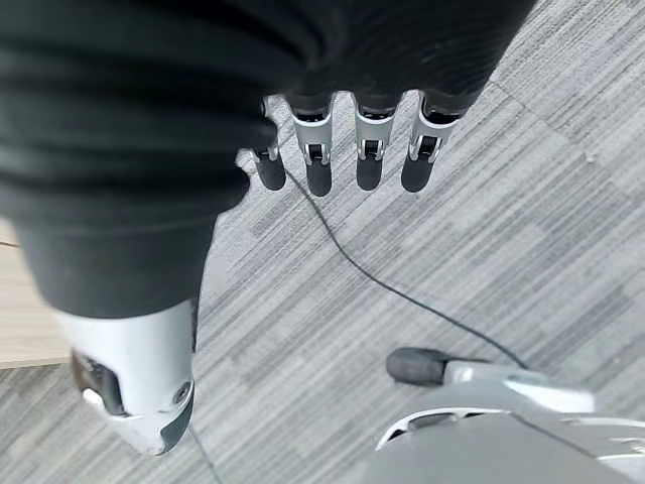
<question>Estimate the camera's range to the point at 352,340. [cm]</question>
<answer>Close to 63.3 centimetres.</answer>
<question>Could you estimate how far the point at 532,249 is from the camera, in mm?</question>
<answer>It's roughly 574 millimetres from the lens.</answer>
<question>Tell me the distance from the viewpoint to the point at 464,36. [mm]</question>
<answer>Close to 71 millimetres.</answer>
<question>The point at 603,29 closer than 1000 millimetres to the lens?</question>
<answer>yep</answer>
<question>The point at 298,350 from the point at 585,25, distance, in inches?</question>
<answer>33.6 inches</answer>
